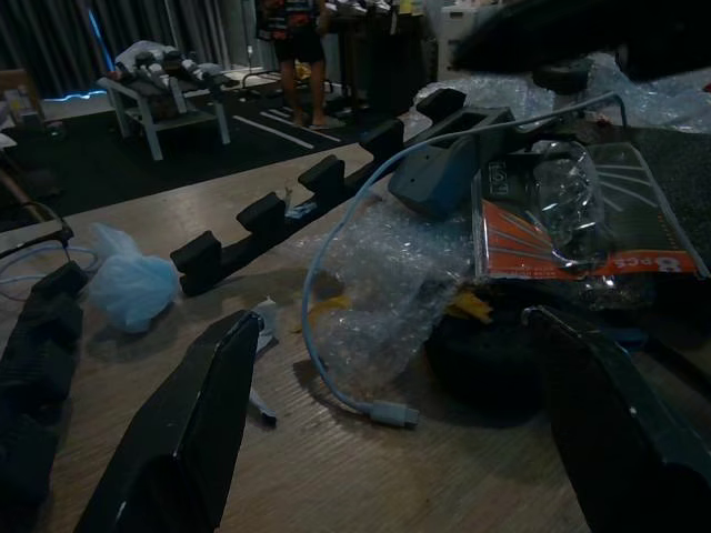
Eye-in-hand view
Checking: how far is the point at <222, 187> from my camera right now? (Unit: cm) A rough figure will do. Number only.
53
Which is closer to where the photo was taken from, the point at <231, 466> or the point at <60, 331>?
point at <231, 466>
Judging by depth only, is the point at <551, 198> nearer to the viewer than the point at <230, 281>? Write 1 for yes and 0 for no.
1
